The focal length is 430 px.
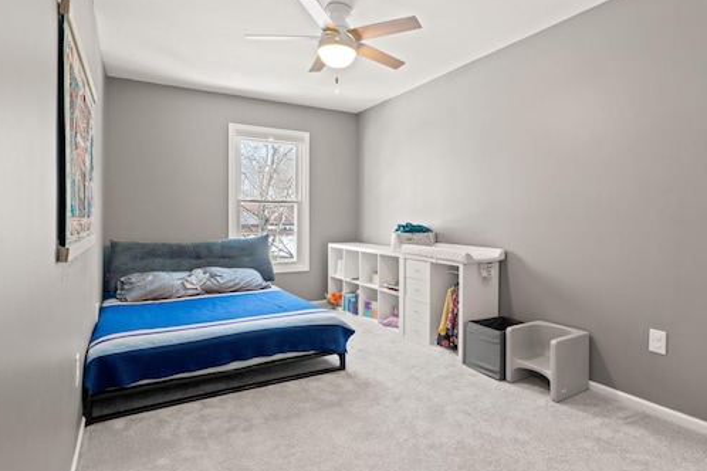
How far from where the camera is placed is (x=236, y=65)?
403cm

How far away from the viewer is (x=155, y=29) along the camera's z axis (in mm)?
3306

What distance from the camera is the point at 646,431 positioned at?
236 centimetres

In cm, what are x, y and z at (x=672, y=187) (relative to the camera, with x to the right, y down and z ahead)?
(186, -28, 246)

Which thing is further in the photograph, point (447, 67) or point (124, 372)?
point (447, 67)

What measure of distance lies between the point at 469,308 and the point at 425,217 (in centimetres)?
135

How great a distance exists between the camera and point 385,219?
524 cm

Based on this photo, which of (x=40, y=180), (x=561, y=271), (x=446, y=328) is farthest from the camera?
(x=446, y=328)

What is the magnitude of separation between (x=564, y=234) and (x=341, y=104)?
322cm

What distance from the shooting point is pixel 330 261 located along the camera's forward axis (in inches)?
216

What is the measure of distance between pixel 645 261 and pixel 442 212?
1.97 meters

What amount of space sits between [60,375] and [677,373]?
3097 mm

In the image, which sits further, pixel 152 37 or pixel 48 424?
pixel 152 37

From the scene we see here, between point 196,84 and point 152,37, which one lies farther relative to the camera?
point 196,84

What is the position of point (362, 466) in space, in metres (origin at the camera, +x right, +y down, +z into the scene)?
(0.05, 1.09, 2.06)

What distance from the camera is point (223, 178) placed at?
497cm

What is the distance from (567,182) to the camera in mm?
3072

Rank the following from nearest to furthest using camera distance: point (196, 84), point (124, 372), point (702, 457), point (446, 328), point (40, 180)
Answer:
point (40, 180) < point (702, 457) < point (124, 372) < point (446, 328) < point (196, 84)

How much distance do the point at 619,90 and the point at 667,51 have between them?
0.32 m

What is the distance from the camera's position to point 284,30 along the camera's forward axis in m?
3.26

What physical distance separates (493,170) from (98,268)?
11.2 feet

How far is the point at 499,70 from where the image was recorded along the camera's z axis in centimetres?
362

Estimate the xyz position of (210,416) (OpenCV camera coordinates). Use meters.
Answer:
(-0.84, 1.07, 2.60)
